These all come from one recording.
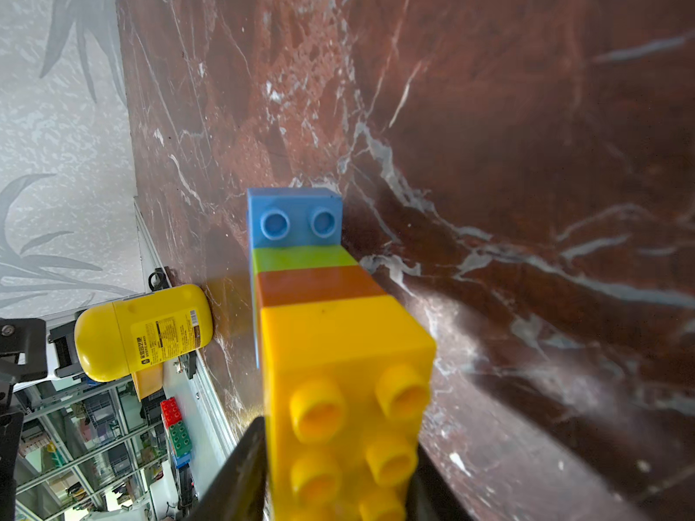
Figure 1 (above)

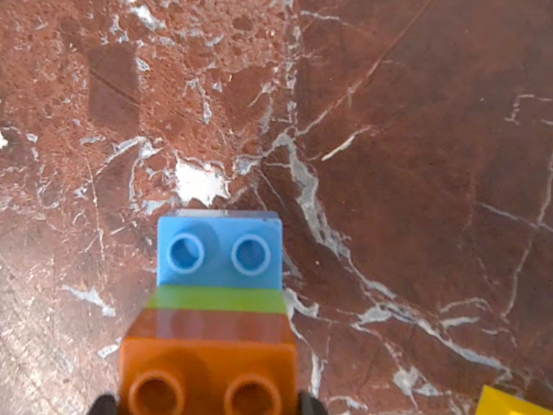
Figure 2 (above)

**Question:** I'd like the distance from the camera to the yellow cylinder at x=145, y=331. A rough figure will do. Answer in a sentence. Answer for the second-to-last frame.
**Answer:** It's roughly 28 centimeters from the lens.

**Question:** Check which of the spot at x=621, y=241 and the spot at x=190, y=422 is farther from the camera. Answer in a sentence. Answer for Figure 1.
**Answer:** I'd go with the spot at x=190, y=422.

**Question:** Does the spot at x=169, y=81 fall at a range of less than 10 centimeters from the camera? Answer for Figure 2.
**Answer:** no

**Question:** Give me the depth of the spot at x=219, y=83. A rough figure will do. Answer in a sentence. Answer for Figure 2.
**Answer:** The camera is 18 centimeters from the spot at x=219, y=83.

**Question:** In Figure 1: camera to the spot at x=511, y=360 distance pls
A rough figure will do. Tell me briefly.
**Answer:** 9 centimeters, roughly.

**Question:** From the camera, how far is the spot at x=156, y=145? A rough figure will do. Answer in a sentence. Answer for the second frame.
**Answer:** The camera is 18 centimeters from the spot at x=156, y=145.

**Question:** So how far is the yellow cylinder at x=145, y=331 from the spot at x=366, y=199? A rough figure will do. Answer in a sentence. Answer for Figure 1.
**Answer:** The distance is about 28 centimeters.

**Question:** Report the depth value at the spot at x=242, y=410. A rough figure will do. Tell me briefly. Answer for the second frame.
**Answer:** Close to 9 centimeters.

